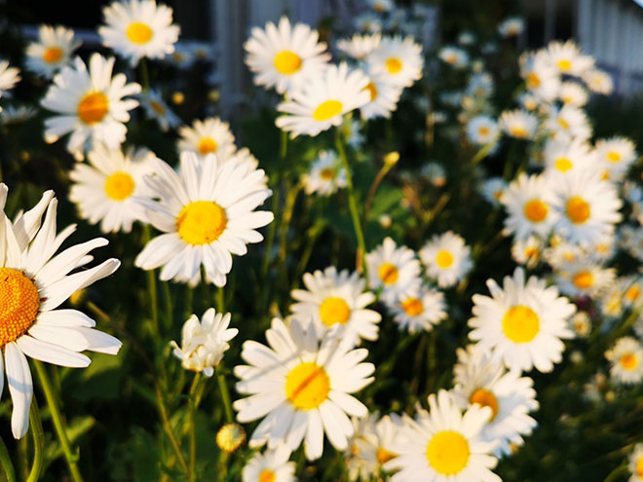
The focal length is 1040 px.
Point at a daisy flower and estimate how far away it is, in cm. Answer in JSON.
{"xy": [301, 388], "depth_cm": 39.9}
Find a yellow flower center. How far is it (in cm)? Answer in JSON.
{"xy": [307, 386], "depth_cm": 39.9}
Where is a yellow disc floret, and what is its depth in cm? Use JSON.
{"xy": [202, 222], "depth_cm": 39.6}
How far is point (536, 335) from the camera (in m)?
0.470
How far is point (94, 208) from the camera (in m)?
0.500
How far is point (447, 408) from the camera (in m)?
0.413
